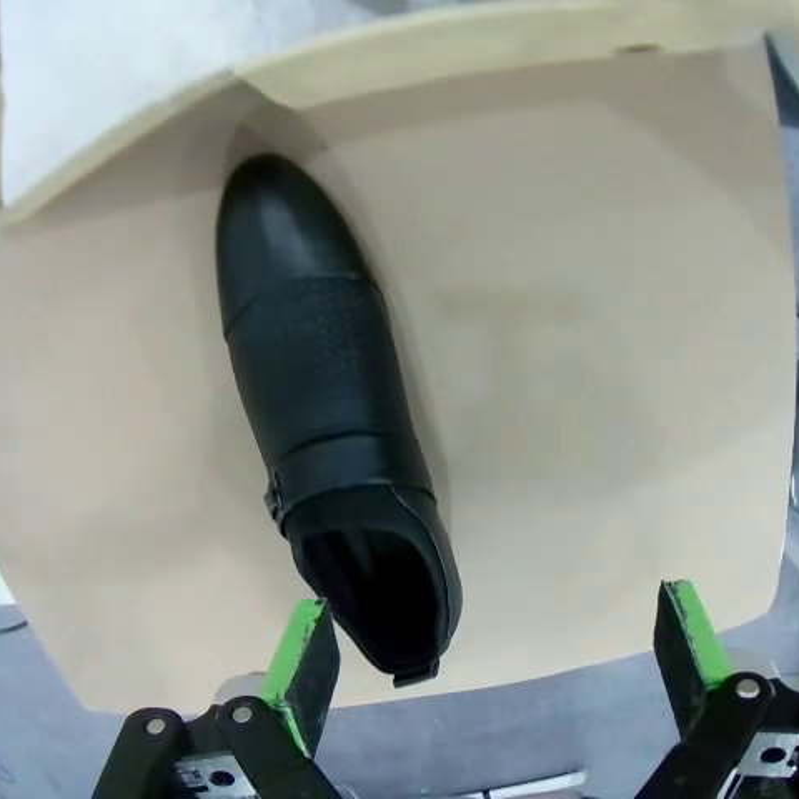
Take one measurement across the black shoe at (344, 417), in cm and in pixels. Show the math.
Real span ≈ 7.4 cm
Edge pixels: (257, 441), (405, 401)
Apparent span = √((405 − 257)² + (441 − 401)²) = 153 px
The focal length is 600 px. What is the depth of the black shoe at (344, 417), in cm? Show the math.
Depth = focal length × real span ÷ apparent span = 600 × 7.4 ÷ 153 = 29.0 cm
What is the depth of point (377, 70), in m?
0.220
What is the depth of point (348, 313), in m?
0.268
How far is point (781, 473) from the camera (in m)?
0.366
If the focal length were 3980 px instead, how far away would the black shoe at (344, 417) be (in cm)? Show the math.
Depth = focal length × real span ÷ apparent span = 3980 × 7.4 ÷ 153 = 192.5 cm
